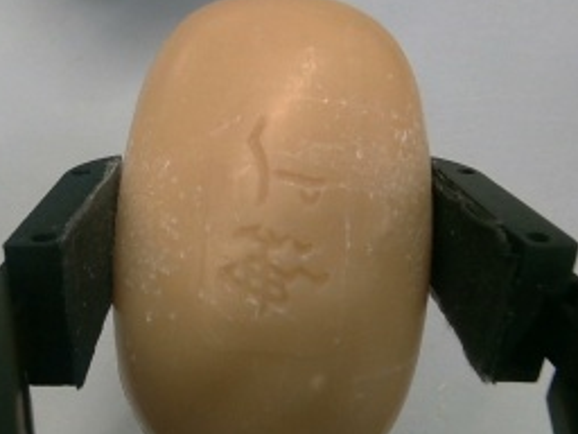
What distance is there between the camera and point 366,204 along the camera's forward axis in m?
0.082

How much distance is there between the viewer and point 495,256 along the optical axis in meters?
0.081

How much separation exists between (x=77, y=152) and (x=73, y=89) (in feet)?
0.084

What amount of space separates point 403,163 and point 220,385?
0.049 m

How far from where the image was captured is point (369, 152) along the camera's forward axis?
3.30 inches

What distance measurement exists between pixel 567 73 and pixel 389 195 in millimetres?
168

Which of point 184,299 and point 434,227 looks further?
point 434,227

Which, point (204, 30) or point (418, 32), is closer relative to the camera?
point (204, 30)

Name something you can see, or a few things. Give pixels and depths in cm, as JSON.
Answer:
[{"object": "soap", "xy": [276, 231], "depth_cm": 7.7}]

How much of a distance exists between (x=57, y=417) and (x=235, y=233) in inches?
5.07

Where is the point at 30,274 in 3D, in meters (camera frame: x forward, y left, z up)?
(0.069, 0.038, -0.009)

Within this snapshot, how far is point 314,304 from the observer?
0.078 meters

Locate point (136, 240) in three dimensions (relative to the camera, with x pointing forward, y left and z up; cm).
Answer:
(8.3, 2.7, -0.4)

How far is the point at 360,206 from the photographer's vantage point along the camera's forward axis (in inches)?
3.22

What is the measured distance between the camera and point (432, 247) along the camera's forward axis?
0.331 feet

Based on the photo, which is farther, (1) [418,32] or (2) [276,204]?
(1) [418,32]

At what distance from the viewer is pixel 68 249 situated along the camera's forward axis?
7.1 cm

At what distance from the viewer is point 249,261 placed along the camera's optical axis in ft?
0.253
